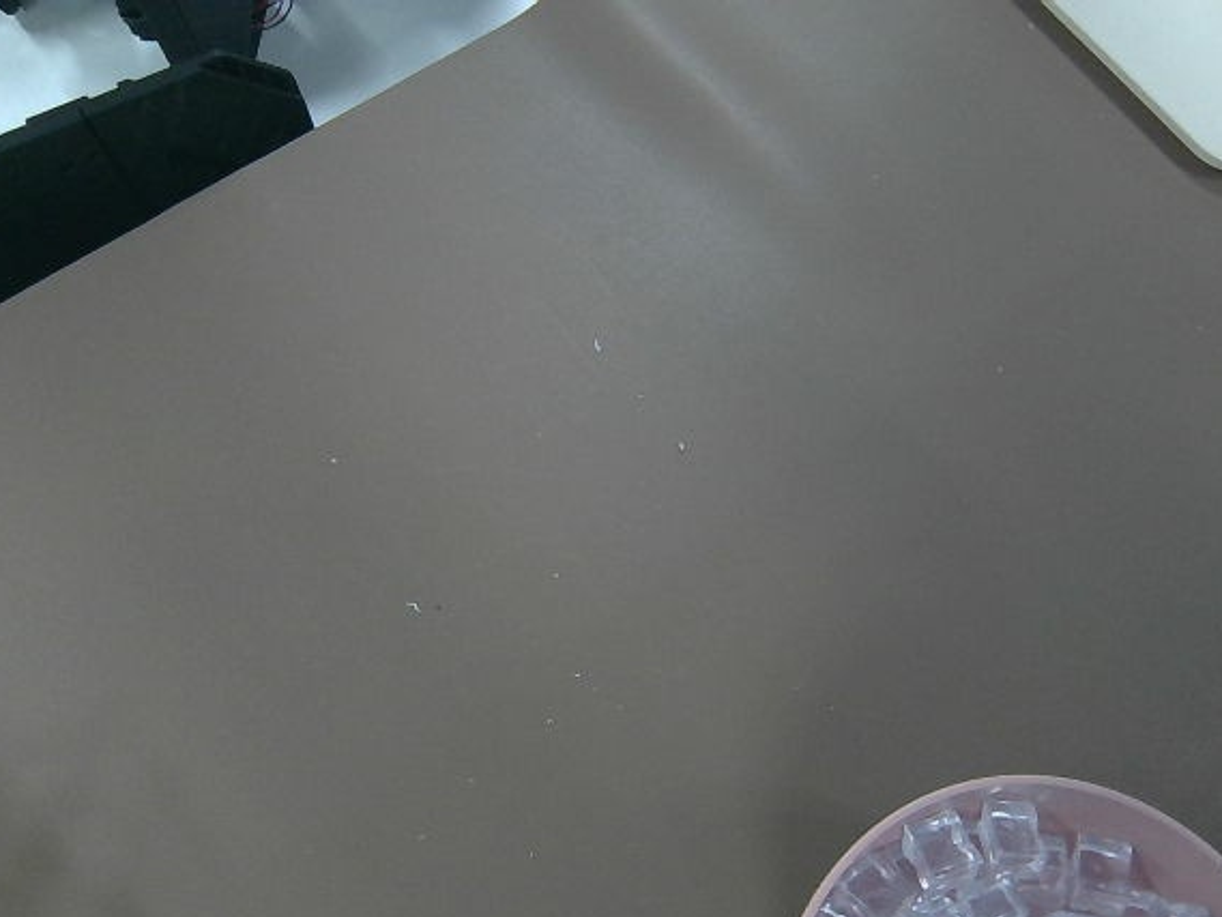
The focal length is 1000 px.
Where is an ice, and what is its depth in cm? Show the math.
Pixel: (939, 849)
Edge pixels: (913, 866), (968, 836)
Size in pixels = sqrt((968 - 913)**2 + (866 - 836)**2) = 63 px
Physical size ~ 2.4 cm
Distance from the camera = focal length * physical size / size in pixels = 1000 * 2.4 / 63 = 38.1 cm
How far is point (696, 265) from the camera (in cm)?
54.3
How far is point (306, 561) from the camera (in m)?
0.481
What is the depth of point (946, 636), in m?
0.483
